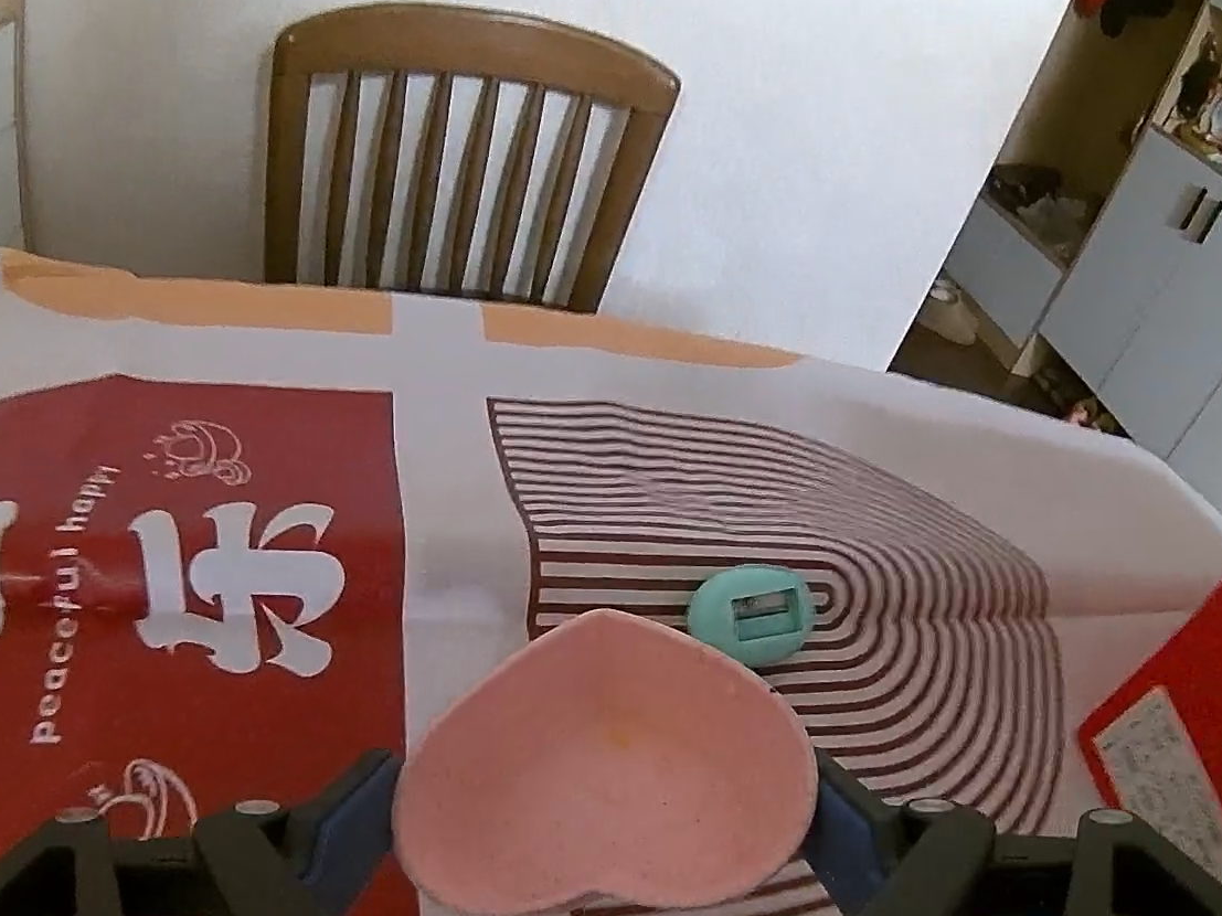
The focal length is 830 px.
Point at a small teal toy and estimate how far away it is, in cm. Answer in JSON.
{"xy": [758, 614], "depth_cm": 24.6}
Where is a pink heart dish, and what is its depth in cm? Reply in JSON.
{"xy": [624, 764], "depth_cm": 14.1}
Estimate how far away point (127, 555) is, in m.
0.200
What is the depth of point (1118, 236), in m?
1.911
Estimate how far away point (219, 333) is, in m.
0.297
